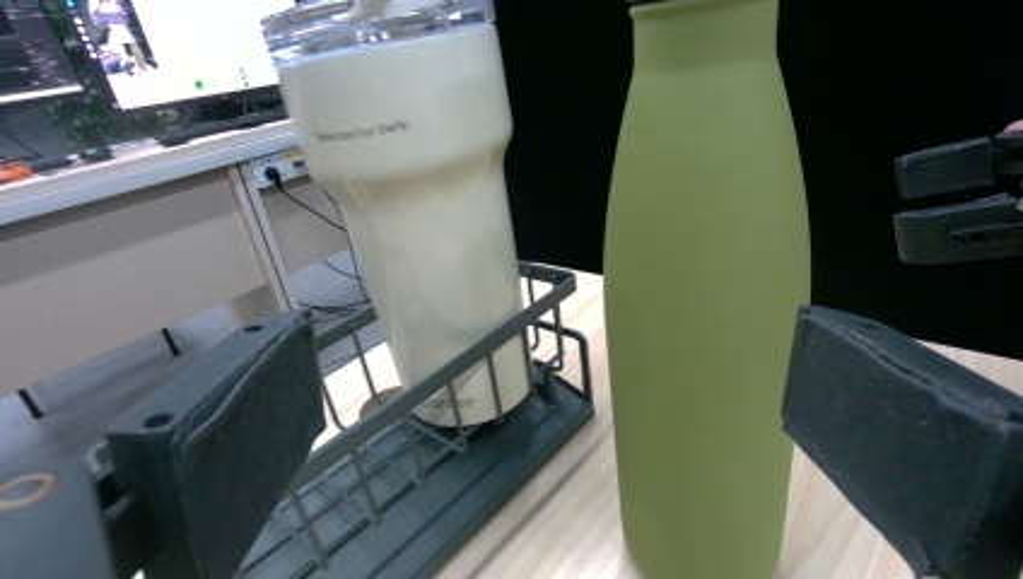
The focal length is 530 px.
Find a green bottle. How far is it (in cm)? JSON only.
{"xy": [708, 230], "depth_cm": 15.1}
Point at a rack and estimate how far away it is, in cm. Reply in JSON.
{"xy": [406, 481], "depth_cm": 28.5}
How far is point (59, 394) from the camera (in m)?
1.759
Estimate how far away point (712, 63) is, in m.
0.139
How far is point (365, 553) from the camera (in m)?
0.253
